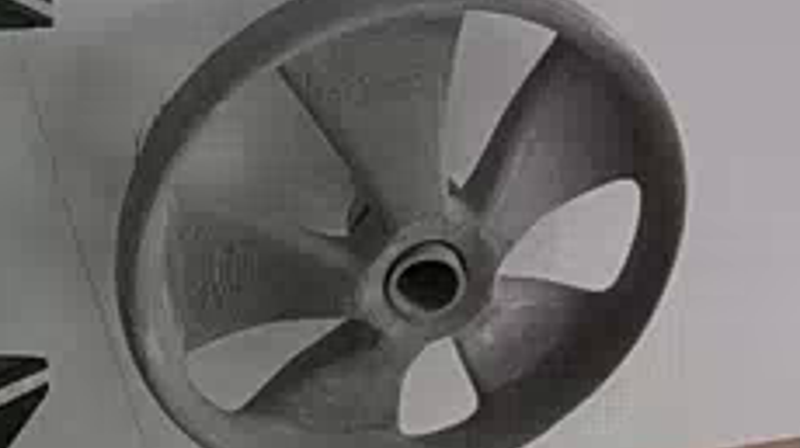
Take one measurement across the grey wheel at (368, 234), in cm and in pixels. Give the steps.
Real size ~ 26.2 cm
Edge pixels: (122, 314), (675, 136)
Apparent size = sqrt((675 - 122)**2 + (314 - 136)**2) = 581 px
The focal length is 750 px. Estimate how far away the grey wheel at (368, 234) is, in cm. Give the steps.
Distance from the camera = focal length * real size / apparent size = 750 * 26.2 / 581 = 33.8 cm
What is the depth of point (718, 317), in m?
0.542
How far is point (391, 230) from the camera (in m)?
0.356
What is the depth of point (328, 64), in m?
0.318
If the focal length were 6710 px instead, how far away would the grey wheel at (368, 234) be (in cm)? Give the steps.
Distance from the camera = focal length * real size / apparent size = 6710 * 26.2 / 581 = 302.6 cm
